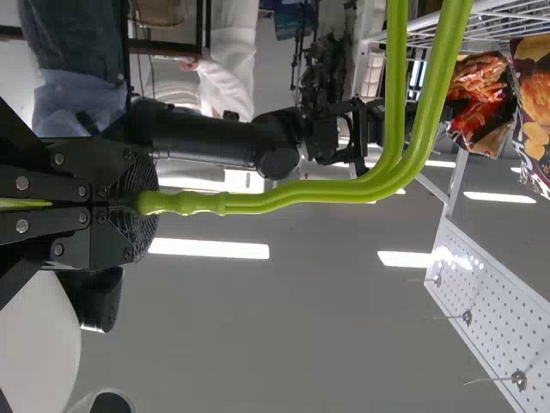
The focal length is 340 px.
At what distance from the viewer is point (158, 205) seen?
0.161 meters

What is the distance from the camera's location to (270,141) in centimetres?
44.4

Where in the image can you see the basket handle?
(302,196)
